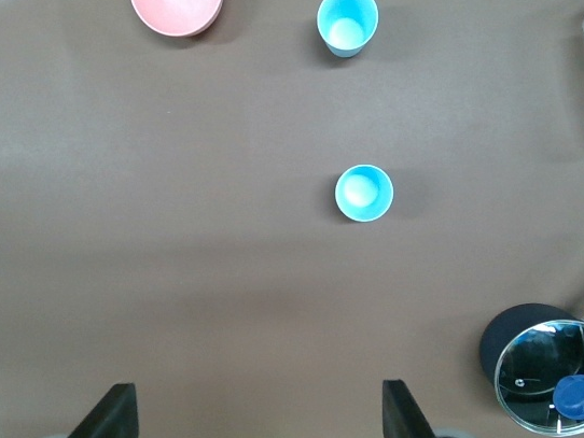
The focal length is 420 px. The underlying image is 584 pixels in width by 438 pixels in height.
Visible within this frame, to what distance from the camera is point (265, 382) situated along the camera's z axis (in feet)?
2.303

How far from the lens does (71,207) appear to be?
2.290 ft

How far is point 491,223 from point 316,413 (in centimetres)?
42.4

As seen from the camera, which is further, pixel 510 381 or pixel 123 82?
pixel 123 82

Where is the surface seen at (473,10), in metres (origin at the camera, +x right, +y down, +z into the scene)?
(0.255, -0.294, 0.595)

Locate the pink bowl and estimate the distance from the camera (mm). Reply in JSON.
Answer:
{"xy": [177, 1], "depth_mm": 629}

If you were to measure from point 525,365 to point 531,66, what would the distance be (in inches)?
16.64

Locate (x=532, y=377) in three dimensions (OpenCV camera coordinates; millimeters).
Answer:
(339, 223, 575)

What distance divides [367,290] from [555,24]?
46.2cm

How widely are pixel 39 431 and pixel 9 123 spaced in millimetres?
568

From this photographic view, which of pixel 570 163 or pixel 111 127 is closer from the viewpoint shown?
pixel 570 163

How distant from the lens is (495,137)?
2.014 feet

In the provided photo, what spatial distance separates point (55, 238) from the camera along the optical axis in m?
0.709

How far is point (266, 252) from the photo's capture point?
0.673 meters

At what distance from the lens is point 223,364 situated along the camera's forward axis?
0.706 m

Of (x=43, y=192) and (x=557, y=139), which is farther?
(x=43, y=192)

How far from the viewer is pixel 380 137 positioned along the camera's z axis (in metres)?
0.632

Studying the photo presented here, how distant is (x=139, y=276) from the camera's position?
701 millimetres
